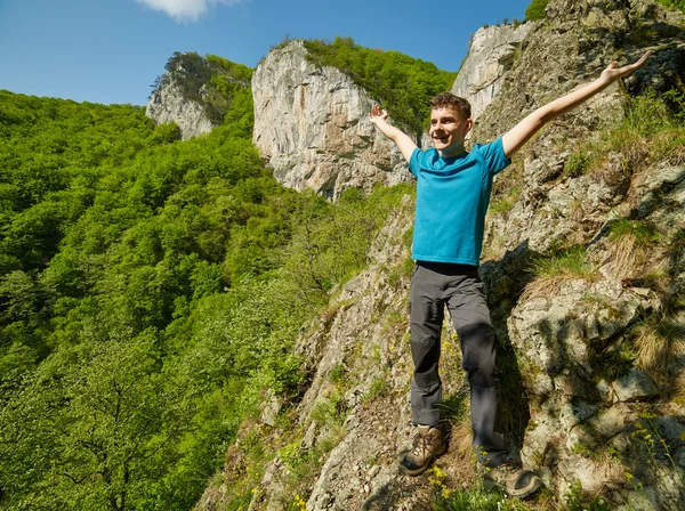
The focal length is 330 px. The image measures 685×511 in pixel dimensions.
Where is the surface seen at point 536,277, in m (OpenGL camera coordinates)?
(1.79, -0.21, -3.08)

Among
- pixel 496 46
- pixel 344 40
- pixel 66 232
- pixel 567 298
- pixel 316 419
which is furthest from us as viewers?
pixel 344 40

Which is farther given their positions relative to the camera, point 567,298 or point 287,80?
point 287,80

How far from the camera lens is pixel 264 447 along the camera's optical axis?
6.31 metres

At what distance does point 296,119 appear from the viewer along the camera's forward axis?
2212 inches

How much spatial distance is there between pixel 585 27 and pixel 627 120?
3.20m

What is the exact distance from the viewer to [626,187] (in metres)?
3.13

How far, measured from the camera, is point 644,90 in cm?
400

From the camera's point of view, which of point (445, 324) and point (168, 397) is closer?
point (445, 324)

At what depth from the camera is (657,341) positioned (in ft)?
7.11

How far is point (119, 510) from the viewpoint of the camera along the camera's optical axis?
15.2m

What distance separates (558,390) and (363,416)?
2.30 m

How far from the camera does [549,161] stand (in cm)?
394

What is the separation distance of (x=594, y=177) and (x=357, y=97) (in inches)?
2143

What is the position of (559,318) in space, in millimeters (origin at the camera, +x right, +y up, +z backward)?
(1659, -483, -2543)

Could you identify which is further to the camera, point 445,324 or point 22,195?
point 22,195

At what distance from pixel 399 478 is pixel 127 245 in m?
54.8

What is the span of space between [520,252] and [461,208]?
1.35 metres

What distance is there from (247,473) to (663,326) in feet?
21.7

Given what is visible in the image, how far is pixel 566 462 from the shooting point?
215cm

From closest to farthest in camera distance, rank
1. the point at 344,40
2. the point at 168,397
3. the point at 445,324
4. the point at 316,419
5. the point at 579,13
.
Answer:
the point at 445,324, the point at 316,419, the point at 579,13, the point at 168,397, the point at 344,40

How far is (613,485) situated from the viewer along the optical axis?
6.31 ft

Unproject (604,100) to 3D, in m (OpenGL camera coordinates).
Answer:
(3.26, 1.92, -4.14)
